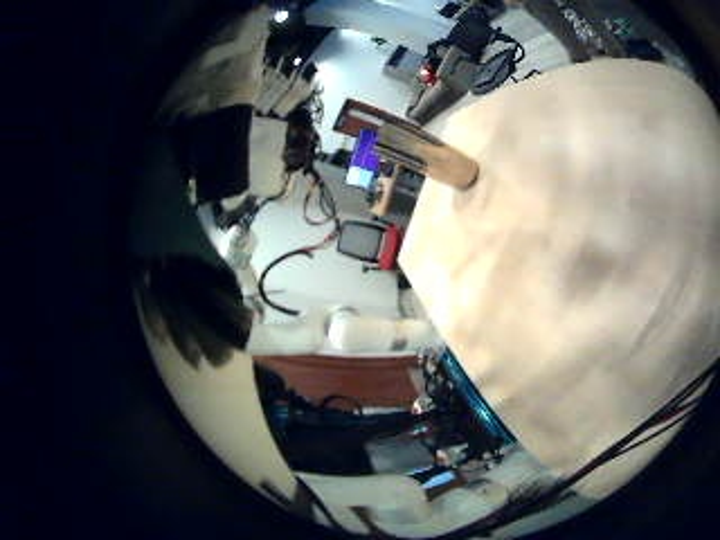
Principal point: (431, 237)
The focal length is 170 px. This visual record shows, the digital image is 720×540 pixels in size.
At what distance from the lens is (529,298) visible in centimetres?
26.0

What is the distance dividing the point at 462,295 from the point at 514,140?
404mm

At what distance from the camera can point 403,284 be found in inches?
100.05

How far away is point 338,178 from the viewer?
2278 mm

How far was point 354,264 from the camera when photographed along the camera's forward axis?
2.335 m

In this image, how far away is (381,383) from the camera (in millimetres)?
1428

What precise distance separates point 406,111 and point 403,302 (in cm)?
379.8

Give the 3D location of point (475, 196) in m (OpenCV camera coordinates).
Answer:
(0.115, -0.110, 0.439)

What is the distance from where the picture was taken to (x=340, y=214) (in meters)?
2.453

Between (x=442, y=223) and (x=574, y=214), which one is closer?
(x=574, y=214)

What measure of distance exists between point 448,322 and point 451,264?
0.159 m

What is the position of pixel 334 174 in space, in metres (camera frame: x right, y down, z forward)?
(-1.490, -0.958, 2.231)

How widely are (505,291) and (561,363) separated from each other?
16.6cm

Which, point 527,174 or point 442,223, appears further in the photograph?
point 442,223

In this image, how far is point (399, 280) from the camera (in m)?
2.575

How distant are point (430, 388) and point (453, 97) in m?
3.345

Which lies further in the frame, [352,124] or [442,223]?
[352,124]

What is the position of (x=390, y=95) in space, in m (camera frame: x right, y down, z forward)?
(-0.963, -3.212, 3.033)

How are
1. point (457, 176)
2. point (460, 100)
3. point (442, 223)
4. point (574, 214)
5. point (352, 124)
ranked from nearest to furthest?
point (574, 214) → point (457, 176) → point (442, 223) → point (460, 100) → point (352, 124)

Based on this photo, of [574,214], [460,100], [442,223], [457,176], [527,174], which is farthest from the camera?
[460,100]

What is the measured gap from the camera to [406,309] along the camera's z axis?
7.409ft

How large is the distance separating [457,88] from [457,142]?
2.309m

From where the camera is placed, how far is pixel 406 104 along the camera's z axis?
3235 millimetres
